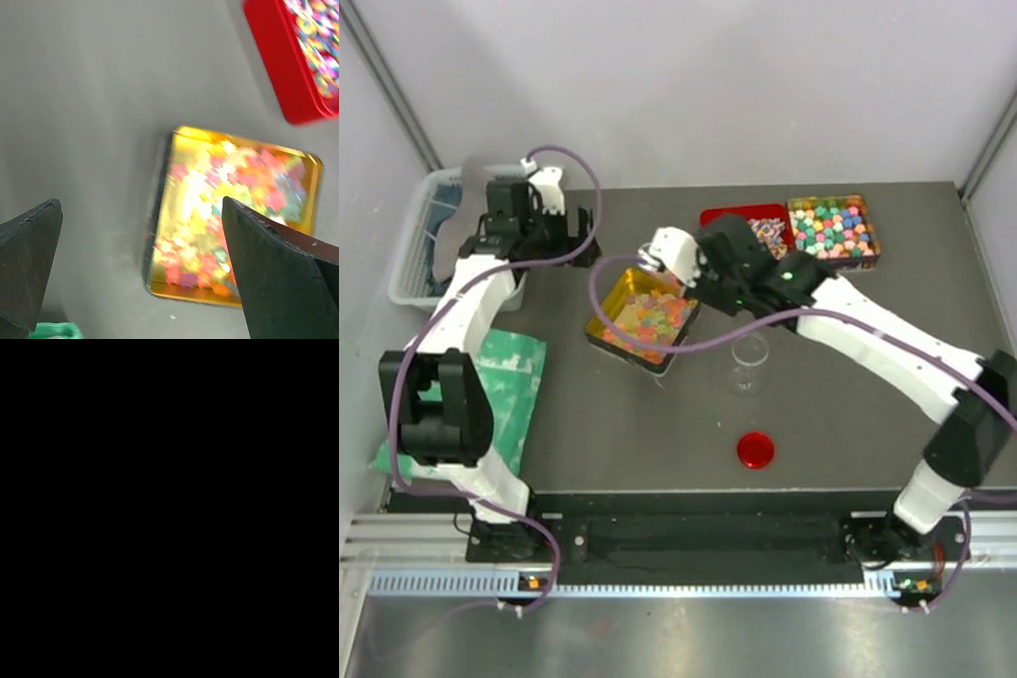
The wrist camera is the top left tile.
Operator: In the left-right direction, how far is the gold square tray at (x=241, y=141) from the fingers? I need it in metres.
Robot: Approximately 0.116 meters to the right.
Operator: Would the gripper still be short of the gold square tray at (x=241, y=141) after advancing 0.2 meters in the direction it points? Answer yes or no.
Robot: No.
